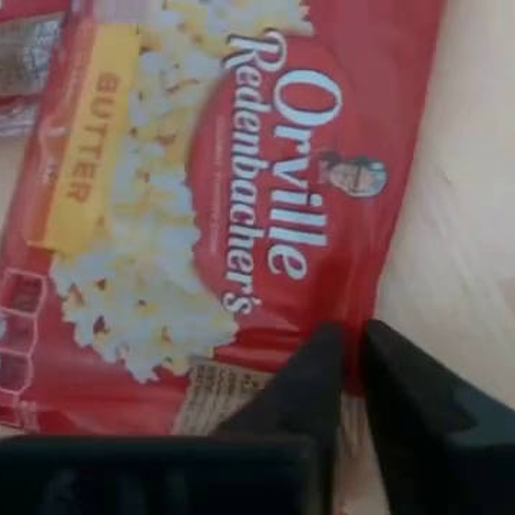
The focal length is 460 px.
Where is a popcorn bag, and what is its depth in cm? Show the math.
Pixel: (205, 208)
Opposite edges: (24, 162), (385, 257)
Size in the image = sqrt((385 - 24)**2 + (257 - 162)**2) = 373 px
Actual size ~ 9.6 cm
Distance = focal length * actual size / size in the image = 460 * 9.6 / 373 = 11.8 cm
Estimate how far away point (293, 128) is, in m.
0.111
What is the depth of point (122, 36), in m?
0.119
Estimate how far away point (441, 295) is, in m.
0.110
